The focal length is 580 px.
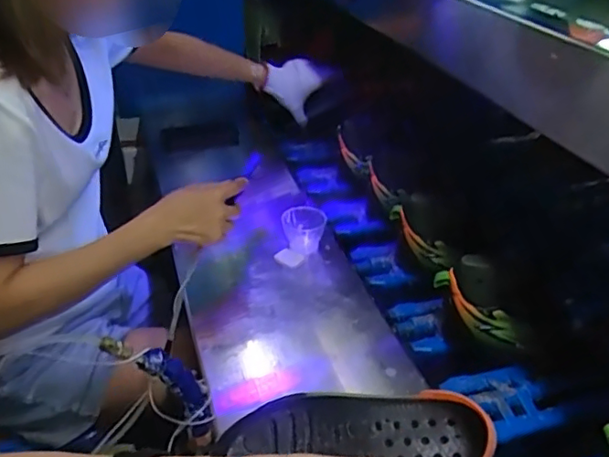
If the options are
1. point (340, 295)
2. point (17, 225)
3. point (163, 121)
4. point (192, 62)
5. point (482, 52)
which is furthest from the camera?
point (163, 121)

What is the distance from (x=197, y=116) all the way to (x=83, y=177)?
1.661 ft

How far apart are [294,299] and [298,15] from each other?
1.870 ft

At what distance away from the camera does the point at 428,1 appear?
32.10 inches

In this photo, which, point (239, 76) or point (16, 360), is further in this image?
point (239, 76)

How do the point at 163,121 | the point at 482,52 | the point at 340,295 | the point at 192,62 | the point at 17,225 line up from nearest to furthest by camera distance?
the point at 17,225, the point at 340,295, the point at 482,52, the point at 192,62, the point at 163,121

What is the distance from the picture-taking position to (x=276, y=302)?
74.4 centimetres

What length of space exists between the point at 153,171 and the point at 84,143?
451mm

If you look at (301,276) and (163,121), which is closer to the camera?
(301,276)

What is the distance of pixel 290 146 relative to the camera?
113.1 centimetres

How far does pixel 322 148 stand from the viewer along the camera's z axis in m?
1.12

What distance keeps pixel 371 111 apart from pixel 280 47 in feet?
0.88

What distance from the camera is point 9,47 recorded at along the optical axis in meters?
0.57

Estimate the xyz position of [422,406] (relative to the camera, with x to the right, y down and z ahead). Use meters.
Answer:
(0.104, 0.156, 0.508)

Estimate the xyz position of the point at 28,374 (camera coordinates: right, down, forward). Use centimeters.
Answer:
(-36.0, 19.1, 75.6)

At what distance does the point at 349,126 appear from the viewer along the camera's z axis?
3.151 ft

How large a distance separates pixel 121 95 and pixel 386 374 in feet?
2.36

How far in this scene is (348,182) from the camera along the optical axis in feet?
3.29

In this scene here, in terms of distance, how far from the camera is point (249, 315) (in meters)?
0.75

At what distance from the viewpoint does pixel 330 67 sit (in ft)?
3.36

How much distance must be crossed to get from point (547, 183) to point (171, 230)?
2.272ft

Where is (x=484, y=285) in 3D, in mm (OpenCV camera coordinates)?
(207, 66, 667)

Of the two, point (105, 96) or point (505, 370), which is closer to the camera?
point (505, 370)
